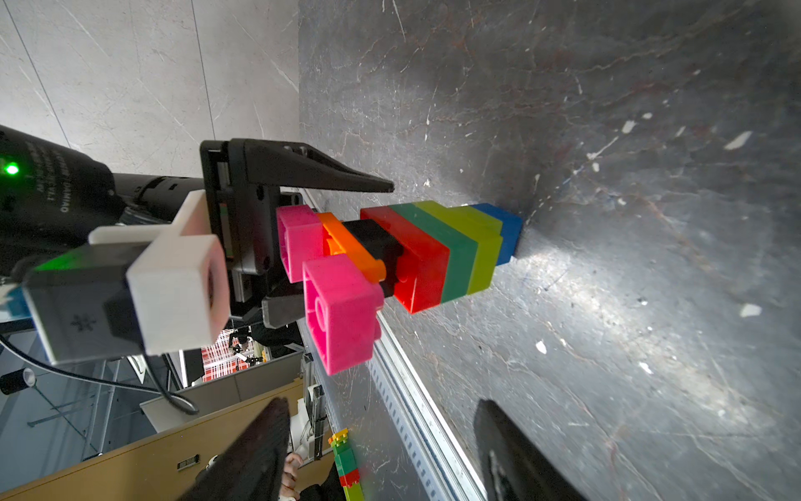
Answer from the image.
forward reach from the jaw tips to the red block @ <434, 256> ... 7 centimetres.
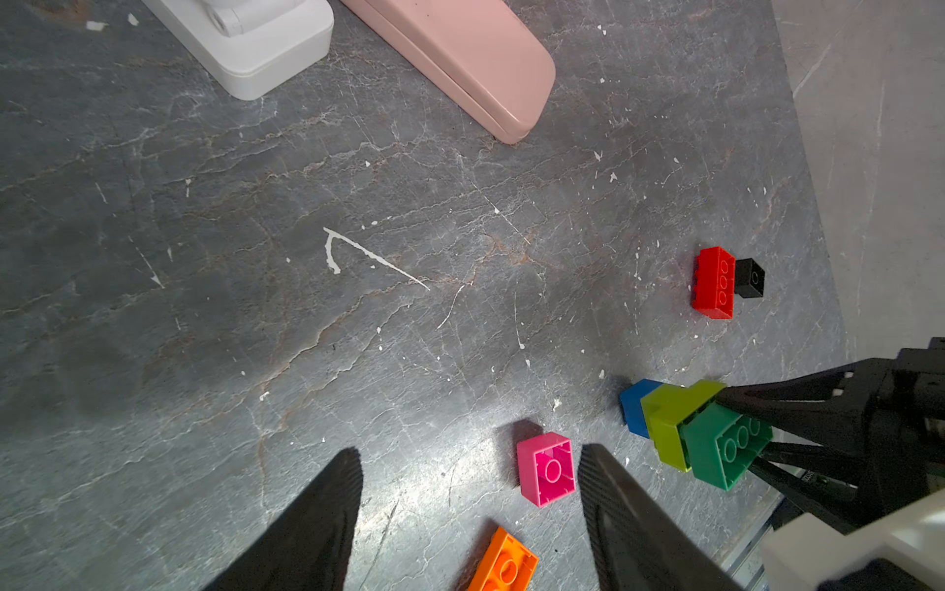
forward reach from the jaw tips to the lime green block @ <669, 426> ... 9 centimetres.
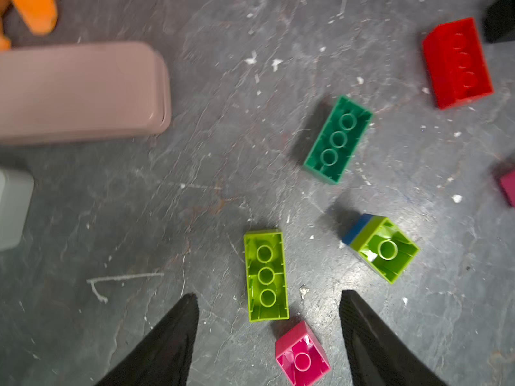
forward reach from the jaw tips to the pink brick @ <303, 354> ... 3 centimetres.
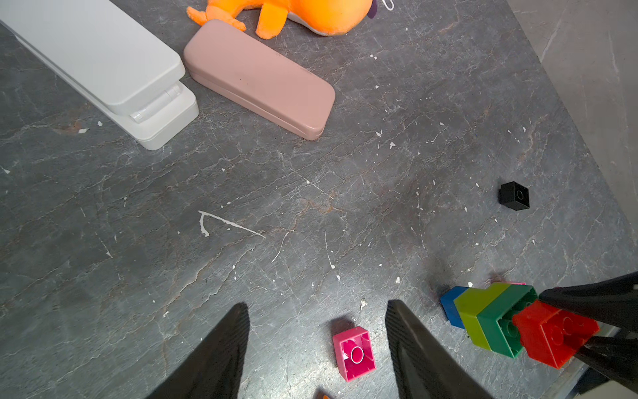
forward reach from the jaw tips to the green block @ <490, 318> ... 7 centimetres.
